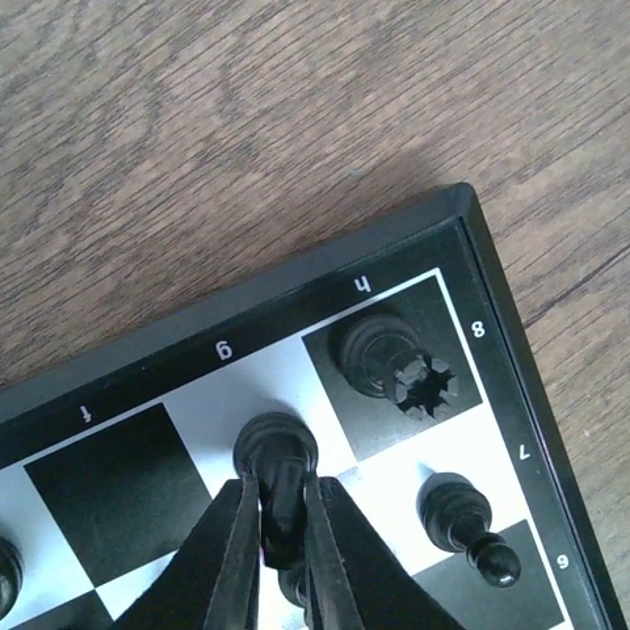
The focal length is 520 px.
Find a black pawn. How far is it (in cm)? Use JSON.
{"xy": [456, 517], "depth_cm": 11.1}
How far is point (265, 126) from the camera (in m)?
0.117
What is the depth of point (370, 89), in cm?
11.8
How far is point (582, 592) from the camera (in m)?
0.126
